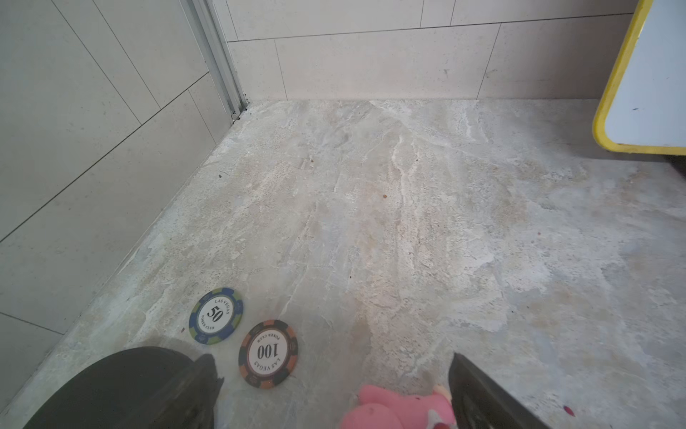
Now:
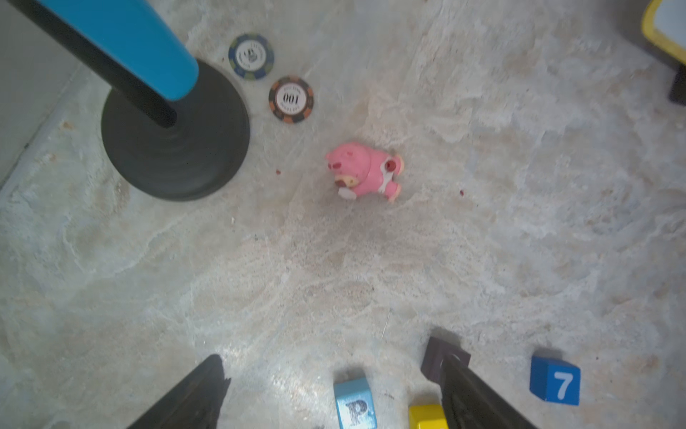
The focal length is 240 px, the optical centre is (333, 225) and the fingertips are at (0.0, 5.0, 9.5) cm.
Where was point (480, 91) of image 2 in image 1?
[489, 253]
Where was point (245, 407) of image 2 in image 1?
out of view
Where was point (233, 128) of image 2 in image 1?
out of view
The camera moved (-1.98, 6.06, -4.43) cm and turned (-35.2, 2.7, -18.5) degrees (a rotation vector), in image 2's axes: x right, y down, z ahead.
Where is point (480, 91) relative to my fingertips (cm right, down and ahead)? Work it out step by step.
Match in image 1: (489, 253)
Lens distortion: small, but non-square pixels can throw off triangulation
Depth by eye ≈ 22.4 cm
Right of the camera ≈ 13.8 cm
Down from the camera ≈ -11.7 cm
Offset = (right, down, depth) - fingertips = (13.8, -11.7, 22.4) - (0.0, 5.0, 9.5) = (13.8, -16.7, 12.9) cm
Is that point where the fingertips would close? no
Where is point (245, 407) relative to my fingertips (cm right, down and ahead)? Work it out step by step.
Match in image 1: out of view, so can't triangulate
Depth by eye ≈ 19.2 cm
Right of the camera ≈ -7.0 cm
Down from the camera ≈ 13.6 cm
Offset = (right, down, depth) - fingertips = (-7.0, 13.6, 19.2) - (0.0, 5.0, 9.5) = (-7.0, 8.6, 9.7) cm
Is that point where the fingertips would close? no
